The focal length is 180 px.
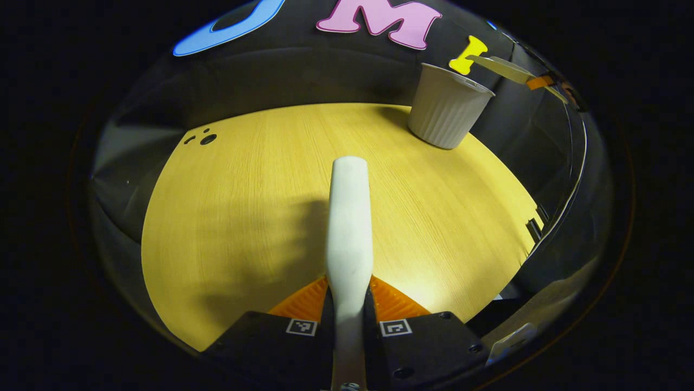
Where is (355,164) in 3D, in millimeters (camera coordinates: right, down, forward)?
(8, -35, 151)

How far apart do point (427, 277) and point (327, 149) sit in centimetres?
28.9

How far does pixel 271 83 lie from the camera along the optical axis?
303 mm

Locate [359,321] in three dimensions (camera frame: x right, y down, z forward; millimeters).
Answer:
(9, 94, 91)

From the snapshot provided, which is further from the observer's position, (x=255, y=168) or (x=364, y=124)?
(x=364, y=124)

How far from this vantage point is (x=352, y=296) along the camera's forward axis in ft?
0.326

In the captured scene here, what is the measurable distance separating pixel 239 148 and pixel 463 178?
0.481 meters

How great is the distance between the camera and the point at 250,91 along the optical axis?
0.974 feet

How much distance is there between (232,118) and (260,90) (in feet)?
0.393

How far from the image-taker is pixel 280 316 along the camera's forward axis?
0.070 metres

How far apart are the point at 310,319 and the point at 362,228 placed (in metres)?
0.078

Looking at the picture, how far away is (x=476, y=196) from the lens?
293mm

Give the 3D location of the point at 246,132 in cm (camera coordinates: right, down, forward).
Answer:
(-22.9, -17.4, 32.2)

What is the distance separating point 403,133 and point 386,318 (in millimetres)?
428

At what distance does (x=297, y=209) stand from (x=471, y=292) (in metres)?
0.296

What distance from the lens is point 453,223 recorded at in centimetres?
24.4

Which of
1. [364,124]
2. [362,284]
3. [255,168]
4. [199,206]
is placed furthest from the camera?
[364,124]

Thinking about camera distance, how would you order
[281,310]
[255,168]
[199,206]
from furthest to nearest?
1. [255,168]
2. [199,206]
3. [281,310]

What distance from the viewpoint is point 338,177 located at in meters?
0.145

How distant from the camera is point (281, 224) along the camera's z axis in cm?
21.0

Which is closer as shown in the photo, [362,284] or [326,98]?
[362,284]

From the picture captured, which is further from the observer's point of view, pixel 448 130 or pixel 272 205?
pixel 448 130

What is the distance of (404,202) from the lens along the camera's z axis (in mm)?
257
